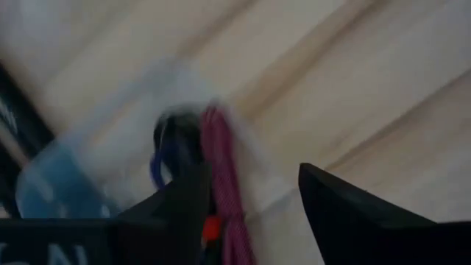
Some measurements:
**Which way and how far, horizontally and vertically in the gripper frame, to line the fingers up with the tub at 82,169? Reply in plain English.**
The alignment correction needed for the tub at 82,169 in the tool frame is 157 mm to the left and 51 mm down.

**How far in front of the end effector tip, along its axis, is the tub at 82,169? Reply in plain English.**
Depth-wise, along the approach, the tub at 82,169 lies in front of the fingers by 101 mm.

